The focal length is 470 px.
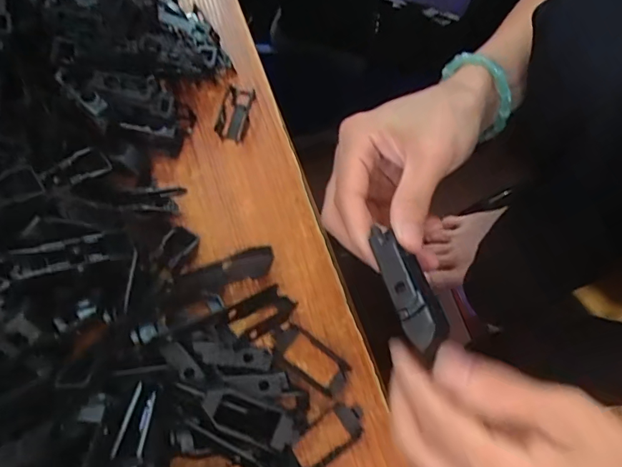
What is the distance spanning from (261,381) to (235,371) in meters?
0.015

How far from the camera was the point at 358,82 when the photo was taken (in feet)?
2.026

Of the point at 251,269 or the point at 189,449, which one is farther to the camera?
the point at 251,269

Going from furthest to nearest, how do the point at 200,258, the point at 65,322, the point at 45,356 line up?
the point at 200,258 → the point at 65,322 → the point at 45,356

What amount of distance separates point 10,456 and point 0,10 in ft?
0.835

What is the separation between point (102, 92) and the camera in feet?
0.941

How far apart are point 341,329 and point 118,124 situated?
7.48 inches

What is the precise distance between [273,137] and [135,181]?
3.75 inches

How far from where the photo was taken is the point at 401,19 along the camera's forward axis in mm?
569

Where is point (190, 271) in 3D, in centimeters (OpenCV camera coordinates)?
(-7.4, 2.3, 28.9)

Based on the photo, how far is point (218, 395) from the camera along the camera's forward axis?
0.236 metres

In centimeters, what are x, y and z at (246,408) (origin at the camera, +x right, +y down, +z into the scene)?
(-3.3, 8.9, 23.8)

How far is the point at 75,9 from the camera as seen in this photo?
0.284 metres

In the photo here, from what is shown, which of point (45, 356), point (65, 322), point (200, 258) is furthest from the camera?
point (200, 258)

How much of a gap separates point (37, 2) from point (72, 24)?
0.100 feet

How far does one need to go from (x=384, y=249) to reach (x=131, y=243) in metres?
0.148

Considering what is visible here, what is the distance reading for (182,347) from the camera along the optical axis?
261mm

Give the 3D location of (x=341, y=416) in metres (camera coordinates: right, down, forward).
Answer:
(0.017, 0.104, 0.266)

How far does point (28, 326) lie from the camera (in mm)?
235

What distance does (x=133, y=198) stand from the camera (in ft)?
0.954

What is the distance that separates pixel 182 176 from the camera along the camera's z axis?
31.2 cm

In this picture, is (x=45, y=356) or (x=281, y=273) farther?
(x=281, y=273)

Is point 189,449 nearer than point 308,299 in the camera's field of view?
Yes
